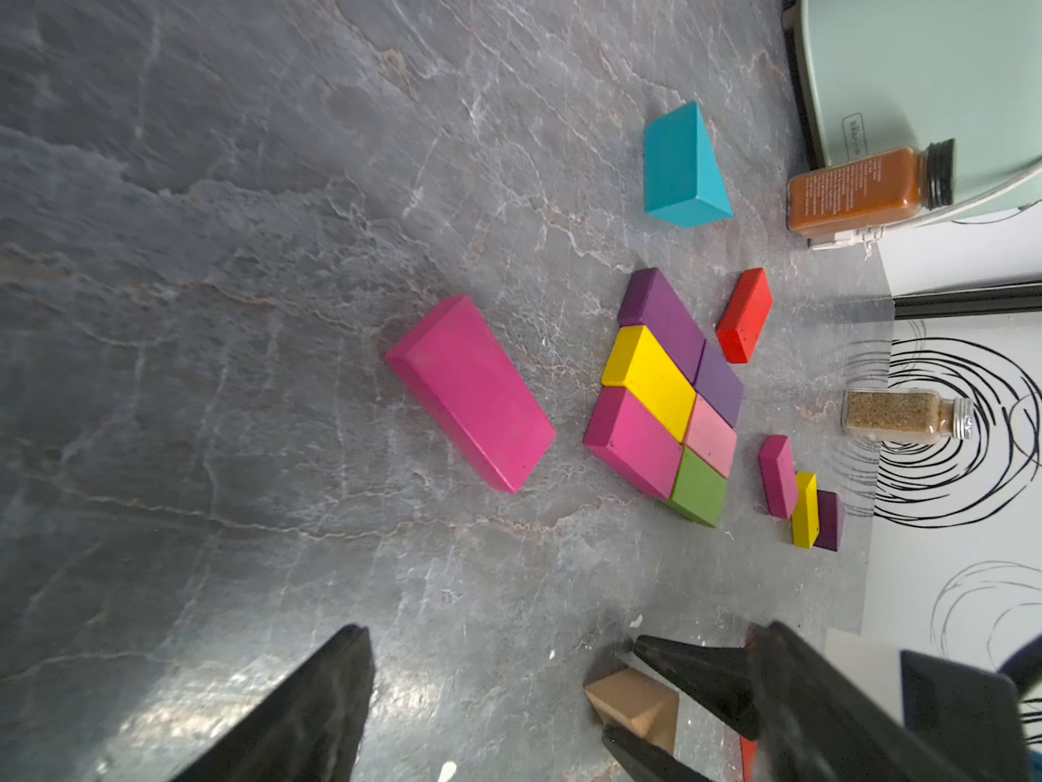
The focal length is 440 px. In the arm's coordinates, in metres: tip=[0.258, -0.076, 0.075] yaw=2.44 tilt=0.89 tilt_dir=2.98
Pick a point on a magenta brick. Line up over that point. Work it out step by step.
Magenta brick: at (448, 360)
Spot straight below the gripper: (407, 553)
Gap right in the image ≈ 0.006 m
Gap up in the image ≈ 0.058 m
Image right, in the arm's axes = (cos(yaw), sin(yaw)) = (cos(2.44), sin(2.44)) = (-0.764, 0.645)
Image up, in the arm's axes = (-sin(yaw), cos(yaw)) = (-0.645, -0.764)
Move = gap right × image right + gap up × image up = 0.006 × (-0.764, 0.645) + 0.058 × (-0.645, -0.764) = (-0.042, -0.040) m
Goal = tip + move = (0.258, -0.076) + (-0.042, -0.040) = (0.216, -0.116) m
Length of the move = √((-0.042)² + (-0.040)²) = 0.058 m
Lined up before moving (within 0.02 m)? 0.058 ≥ 0.02, so no
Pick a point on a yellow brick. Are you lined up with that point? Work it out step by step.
Yellow brick: at (640, 368)
Spot straight below the gripper: (407, 553)
Gap right in the image ≈ 0.108 m
Gap up in the image ≈ 0.055 m
Image right, in the arm's axes = (cos(yaw), sin(yaw)) = (cos(2.44), sin(2.44)) = (-0.764, 0.645)
Image up, in the arm's axes = (-sin(yaw), cos(yaw)) = (-0.645, -0.764)
Move = gap right × image right + gap up × image up = 0.108 × (-0.764, 0.645) + 0.055 × (-0.645, -0.764) = (-0.118, 0.028) m
Goal = tip + move = (0.258, -0.076) + (-0.118, 0.028) = (0.140, -0.048) m
Length of the move = √((-0.118)² + 0.028²) = 0.121 m
Lined up (within 0.02 m)? 0.121 ≥ 0.02, so no
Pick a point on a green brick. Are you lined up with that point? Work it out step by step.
Green brick: at (697, 499)
Spot straight below the gripper: (407, 553)
Gap right in the image ≈ 0.165 m
Gap up in the image ≈ -0.015 m, ignoring height (the point only appears above the landing spot because of the viewpoint)
Image right, in the arm's axes = (cos(yaw), sin(yaw)) = (cos(2.44), sin(2.44)) = (-0.764, 0.645)
Image up, in the arm's axes = (-sin(yaw), cos(yaw)) = (-0.645, -0.764)
Move = gap right × image right + gap up × image up = 0.165 × (-0.764, 0.645) + (-0.015) × (-0.645, -0.764) = (-0.116, 0.118) m
Goal = tip + move = (0.258, -0.076) + (-0.116, 0.118) = (0.142, 0.042) m
Length of the move = √((-0.116)² + 0.118²) = 0.165 m
Lined up (within 0.02 m)? 0.165 ≥ 0.02, so no
